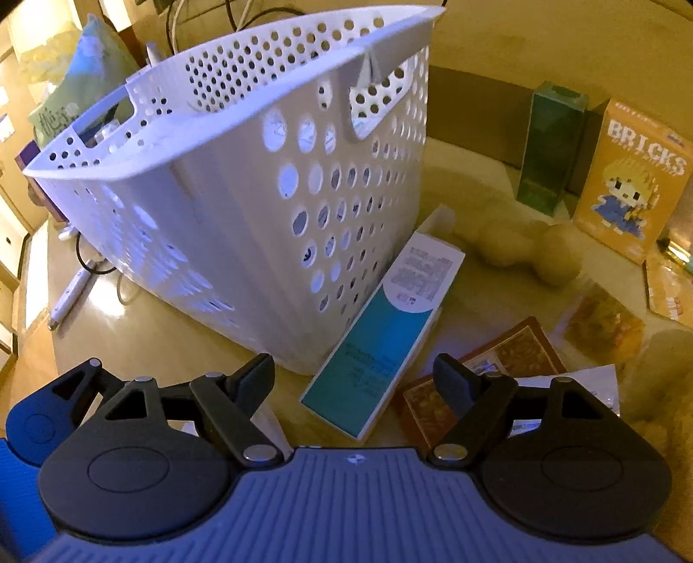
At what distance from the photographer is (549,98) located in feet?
0.565

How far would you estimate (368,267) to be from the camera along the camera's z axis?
0.589ft

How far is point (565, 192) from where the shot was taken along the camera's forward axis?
24.8 centimetres

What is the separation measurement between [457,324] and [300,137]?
6.44 inches

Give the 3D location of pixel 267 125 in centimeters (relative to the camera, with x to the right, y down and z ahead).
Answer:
(-1.9, -3.7, 6.9)

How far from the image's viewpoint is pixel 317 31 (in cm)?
19.5

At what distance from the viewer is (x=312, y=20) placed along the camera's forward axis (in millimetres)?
188

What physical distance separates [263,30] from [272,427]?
0.973 feet

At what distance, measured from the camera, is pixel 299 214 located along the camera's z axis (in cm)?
10.2

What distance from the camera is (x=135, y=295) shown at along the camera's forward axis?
0.273 meters

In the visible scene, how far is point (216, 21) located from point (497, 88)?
1.637 ft

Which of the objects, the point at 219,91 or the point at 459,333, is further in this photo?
the point at 219,91

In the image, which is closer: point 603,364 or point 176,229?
point 176,229

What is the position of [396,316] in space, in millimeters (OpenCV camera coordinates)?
(26, 18, 179)

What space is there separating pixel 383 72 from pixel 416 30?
0.045m

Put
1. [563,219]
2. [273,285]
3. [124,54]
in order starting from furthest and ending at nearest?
[124,54] > [563,219] > [273,285]

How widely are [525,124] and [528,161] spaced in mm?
54

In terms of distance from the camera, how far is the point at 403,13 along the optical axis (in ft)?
0.514

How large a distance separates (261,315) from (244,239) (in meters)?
0.044

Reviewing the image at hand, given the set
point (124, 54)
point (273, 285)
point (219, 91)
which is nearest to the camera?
point (273, 285)

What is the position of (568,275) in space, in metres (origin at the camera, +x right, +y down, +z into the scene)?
(0.150, -0.005, 0.190)

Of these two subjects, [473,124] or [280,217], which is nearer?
[280,217]

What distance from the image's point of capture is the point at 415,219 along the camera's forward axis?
0.244 m
